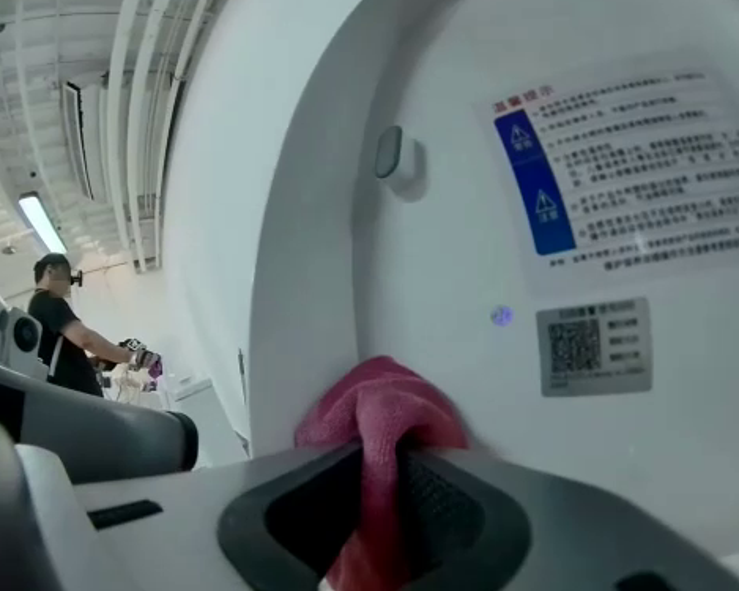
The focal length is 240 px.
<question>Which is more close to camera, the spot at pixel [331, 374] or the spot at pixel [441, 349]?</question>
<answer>spot at pixel [441, 349]</answer>
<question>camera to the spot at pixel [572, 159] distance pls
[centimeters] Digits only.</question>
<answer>8.1</answer>
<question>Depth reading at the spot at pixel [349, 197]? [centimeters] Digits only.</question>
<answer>14.8</answer>
